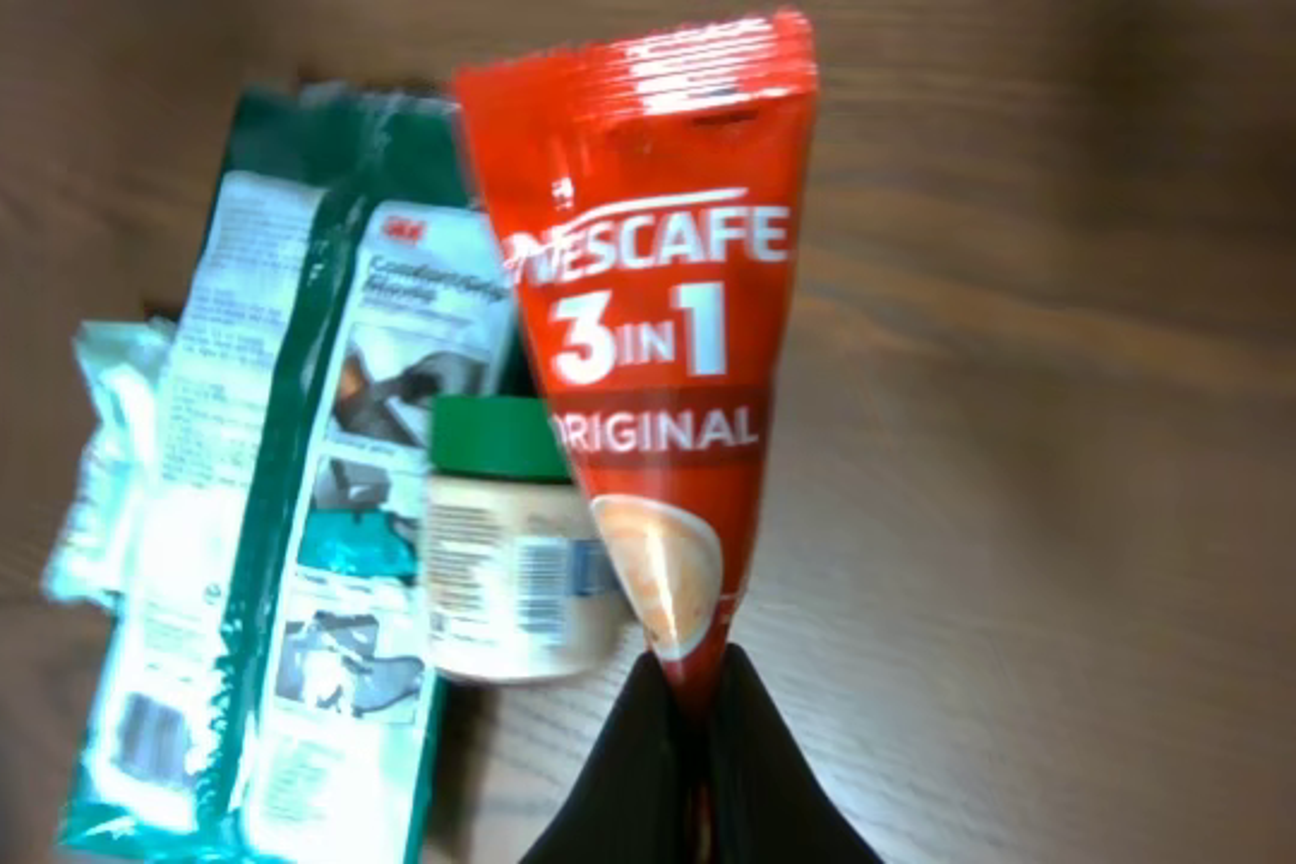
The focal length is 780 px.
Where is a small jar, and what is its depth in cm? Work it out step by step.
Pixel: (502, 565)
Edge pixels: (525, 397), (525, 682)
Apparent span = 682 − 397 = 285 px
Real span ≈ 8.2 cm
Depth = focal length × real span / apparent span = 780 × 8.2 / 285 = 22.4 cm
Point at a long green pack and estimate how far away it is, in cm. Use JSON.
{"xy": [298, 553], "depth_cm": 26.5}
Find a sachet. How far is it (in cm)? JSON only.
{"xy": [646, 361], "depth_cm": 7.8}
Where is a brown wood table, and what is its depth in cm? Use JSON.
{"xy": [1162, 481], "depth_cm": 22.8}
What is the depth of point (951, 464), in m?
0.246
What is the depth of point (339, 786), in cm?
26.9
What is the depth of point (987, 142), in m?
0.243
